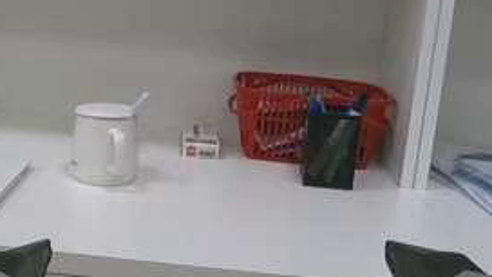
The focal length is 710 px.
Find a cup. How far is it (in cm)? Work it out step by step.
Position in the image: (104, 127)
Opposite edges: (103, 104), (103, 185)
Size in pixels = 185 − 104 = 81 px
True size ≈ 10.7 cm
Depth = focal length × true size ÷ size in pixels = 710 × 10.7 ÷ 81 = 93.8 cm
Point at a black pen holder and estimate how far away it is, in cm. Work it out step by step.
Position in the image: (331, 131)
Opposite edges: (325, 188), (335, 111)
Size in pixels = √((335 − 325)² + (188 − 111)²) = 78 px
True size ≈ 11.2 cm
Depth = focal length × true size ÷ size in pixels = 710 × 11.2 ÷ 78 = 101.9 cm
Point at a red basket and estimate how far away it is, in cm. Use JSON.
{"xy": [268, 104], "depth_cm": 108.5}
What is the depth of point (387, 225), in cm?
88.1
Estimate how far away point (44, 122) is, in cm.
124.1
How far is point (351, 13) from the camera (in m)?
1.23
